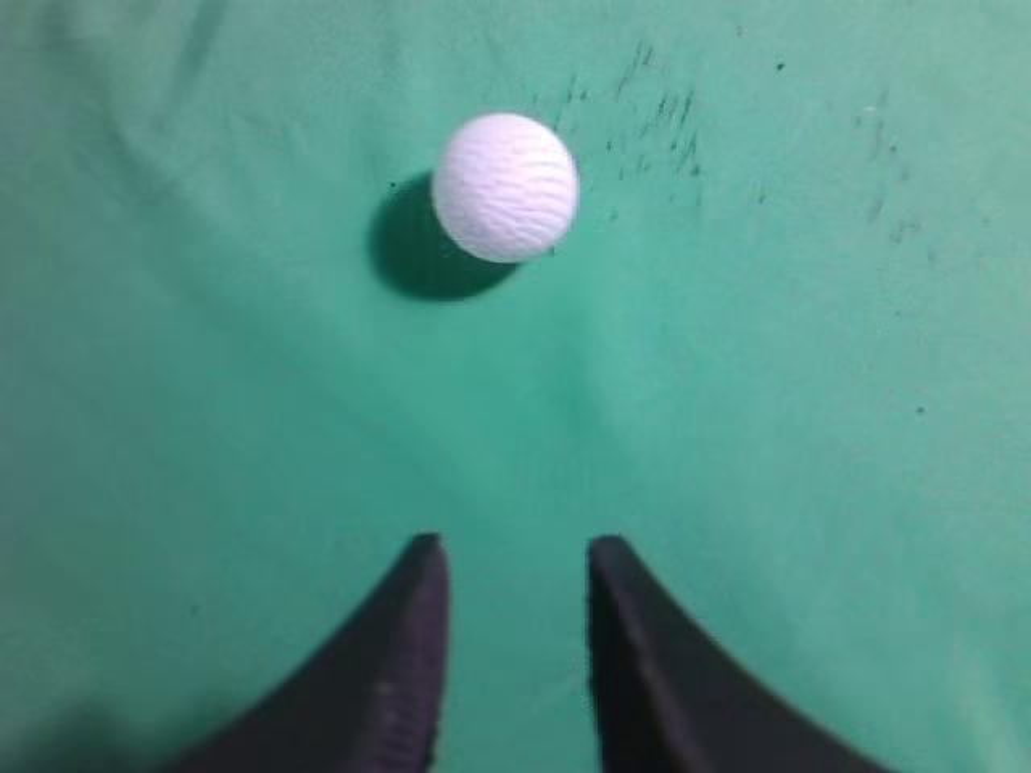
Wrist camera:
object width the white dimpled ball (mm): 38
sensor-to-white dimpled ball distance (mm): 202
